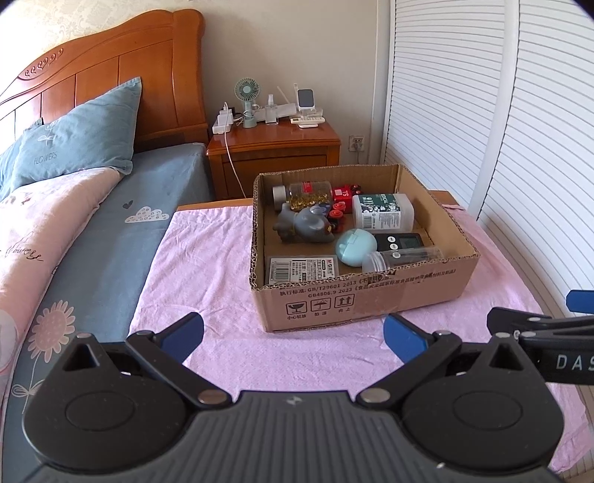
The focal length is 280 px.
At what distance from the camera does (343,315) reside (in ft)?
0.93

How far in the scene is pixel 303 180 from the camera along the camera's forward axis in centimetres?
44.0

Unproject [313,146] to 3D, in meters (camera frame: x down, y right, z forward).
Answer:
(-0.357, 0.069, 0.914)

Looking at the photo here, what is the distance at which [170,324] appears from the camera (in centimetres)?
30.4

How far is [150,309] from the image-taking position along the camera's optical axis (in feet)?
1.03

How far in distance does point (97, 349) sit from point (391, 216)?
355 millimetres

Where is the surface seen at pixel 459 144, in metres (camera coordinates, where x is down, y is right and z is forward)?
(-0.324, 0.513, 0.699)

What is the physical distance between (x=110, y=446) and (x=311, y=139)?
37.88 inches

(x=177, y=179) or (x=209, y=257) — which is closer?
(x=209, y=257)

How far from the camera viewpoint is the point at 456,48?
0.55 meters

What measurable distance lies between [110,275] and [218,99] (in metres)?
0.94

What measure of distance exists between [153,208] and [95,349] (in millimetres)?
675

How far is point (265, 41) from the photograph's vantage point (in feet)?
3.10

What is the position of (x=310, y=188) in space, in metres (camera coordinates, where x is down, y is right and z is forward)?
(-0.092, 0.027, 0.413)

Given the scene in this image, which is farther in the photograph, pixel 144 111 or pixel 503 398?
pixel 144 111

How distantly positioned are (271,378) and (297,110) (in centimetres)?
108.0

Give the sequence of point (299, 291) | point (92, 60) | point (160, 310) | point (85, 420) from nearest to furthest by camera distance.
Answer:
point (85, 420)
point (299, 291)
point (160, 310)
point (92, 60)

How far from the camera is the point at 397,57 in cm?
93.7

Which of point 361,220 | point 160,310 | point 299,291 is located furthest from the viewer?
point 361,220

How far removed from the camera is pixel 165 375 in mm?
66

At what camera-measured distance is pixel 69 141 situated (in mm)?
701

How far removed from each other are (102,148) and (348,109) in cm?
108.0

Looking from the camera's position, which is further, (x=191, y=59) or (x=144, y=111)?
(x=144, y=111)
